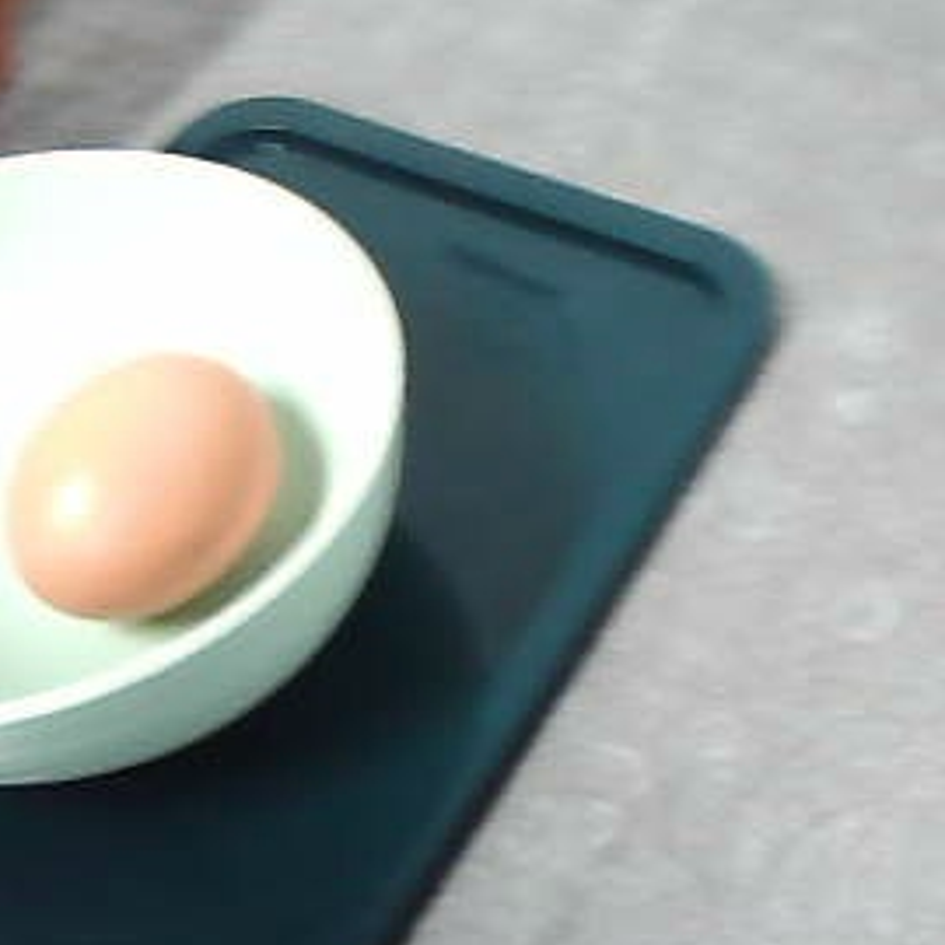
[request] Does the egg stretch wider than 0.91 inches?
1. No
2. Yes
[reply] 2.
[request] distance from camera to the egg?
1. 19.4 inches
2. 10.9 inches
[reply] 2.
